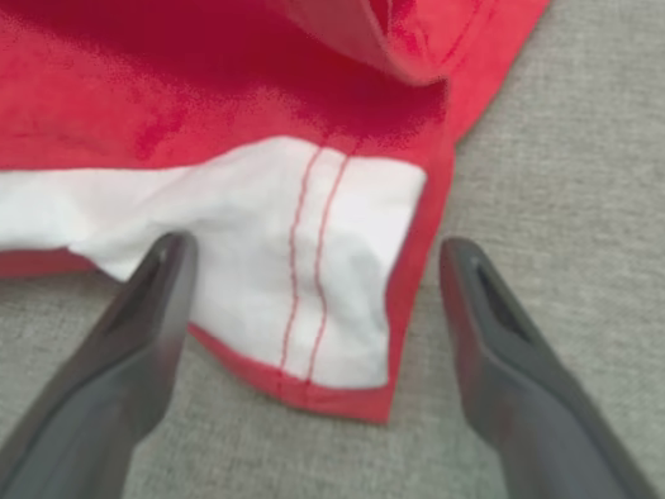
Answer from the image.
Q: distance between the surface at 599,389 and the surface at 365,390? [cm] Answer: 3.9
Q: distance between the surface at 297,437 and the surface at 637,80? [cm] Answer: 11.1
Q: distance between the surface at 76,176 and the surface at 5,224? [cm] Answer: 1.5
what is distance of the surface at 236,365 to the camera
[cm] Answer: 10.3
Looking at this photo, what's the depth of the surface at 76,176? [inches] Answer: 4.6
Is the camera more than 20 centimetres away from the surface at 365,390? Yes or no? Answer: No
